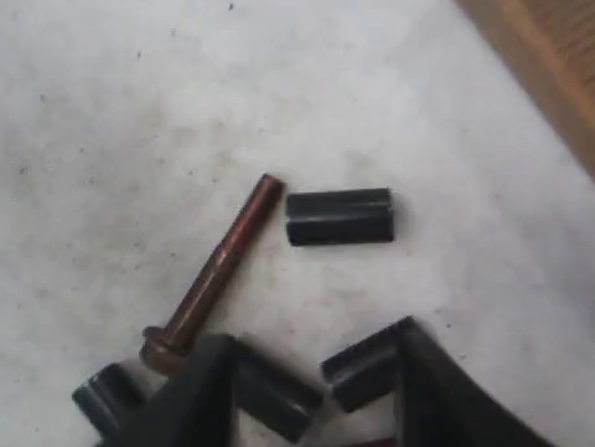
Could you tell me how far apart the box wall located at (x=565, y=123) and the loose bolt located at (x=213, y=273) really are?
1: 85 millimetres
2: 119 millimetres
2
Say how far the spot at pixel (x=458, y=168) is from the spot at pixel (x=11, y=428).
1: 309 millimetres
2: 920 millimetres
3: 179 millimetres
4: 533 millimetres
3
What is the depth value of the box wall located at (x=565, y=123)?
1: 88 millimetres
2: 180 millimetres
3: 43 millimetres
2
Depth estimate for the loose bolt located at (x=213, y=273), please.
1: 99 millimetres
2: 49 millimetres
3: 202 millimetres
4: 410 millimetres
3
So how far away from us is the spot at pixel (x=341, y=435) in this picture?
1: 98 millimetres
2: 205 millimetres
3: 46 millimetres
2
Give me the range from the camera to the spot at pixel (x=62, y=312).
1: 433 millimetres
2: 155 millimetres
3: 218 millimetres
4: 307 millimetres
3
